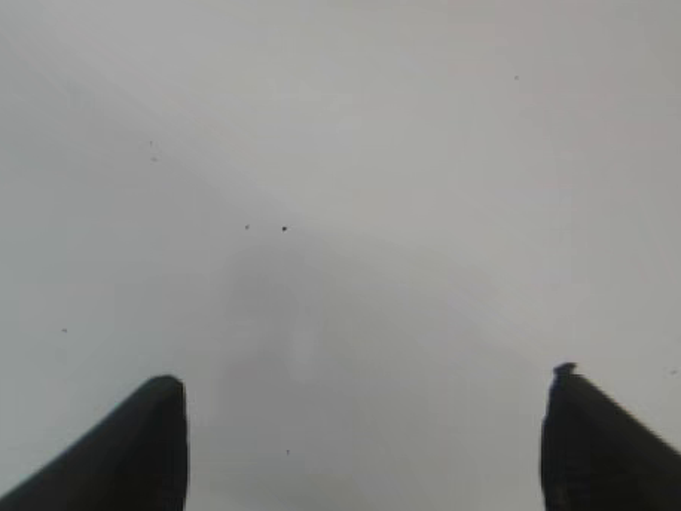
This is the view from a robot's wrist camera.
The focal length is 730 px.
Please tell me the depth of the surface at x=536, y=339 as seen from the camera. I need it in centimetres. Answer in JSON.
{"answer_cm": 28.1}

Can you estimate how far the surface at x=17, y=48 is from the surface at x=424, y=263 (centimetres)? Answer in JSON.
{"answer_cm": 15.2}

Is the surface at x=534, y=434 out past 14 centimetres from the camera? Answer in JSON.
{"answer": true}

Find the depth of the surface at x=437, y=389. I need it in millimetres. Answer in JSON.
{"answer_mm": 278}

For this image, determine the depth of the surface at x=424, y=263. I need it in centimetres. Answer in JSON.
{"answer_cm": 26.7}

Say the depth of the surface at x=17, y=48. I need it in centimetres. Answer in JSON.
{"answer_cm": 22.9}

